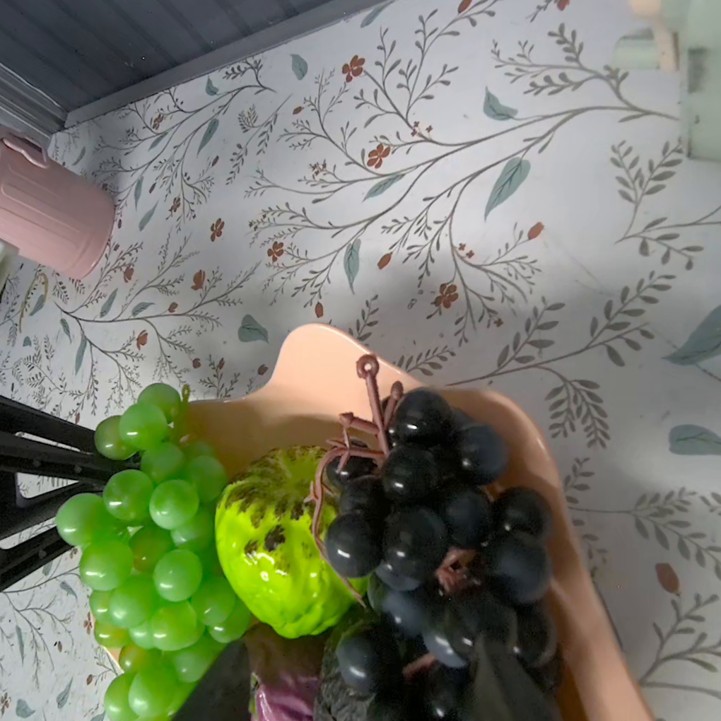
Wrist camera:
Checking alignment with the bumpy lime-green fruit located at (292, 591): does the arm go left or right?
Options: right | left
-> left
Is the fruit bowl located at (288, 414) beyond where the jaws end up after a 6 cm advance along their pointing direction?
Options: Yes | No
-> Yes
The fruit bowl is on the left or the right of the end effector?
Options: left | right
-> left
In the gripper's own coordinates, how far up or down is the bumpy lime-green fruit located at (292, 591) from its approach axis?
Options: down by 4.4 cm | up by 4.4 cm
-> down by 4.4 cm
